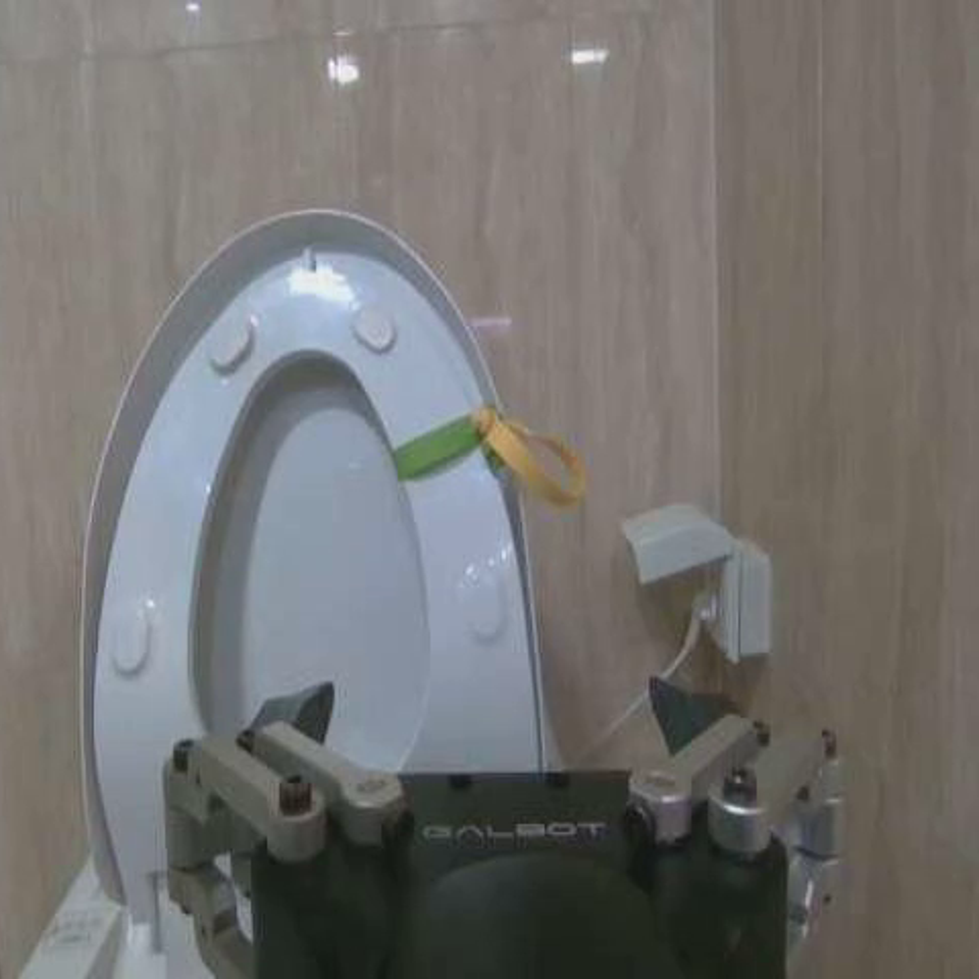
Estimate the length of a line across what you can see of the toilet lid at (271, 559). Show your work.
Real span ≈ 37.0 cm
Opposite edges: (84, 583), (520, 529)
Span in the image = √((520 - 84)² + (583 - 529)²) = 439 px
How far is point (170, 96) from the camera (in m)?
0.834
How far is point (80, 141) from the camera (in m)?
0.841
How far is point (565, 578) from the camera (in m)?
0.929
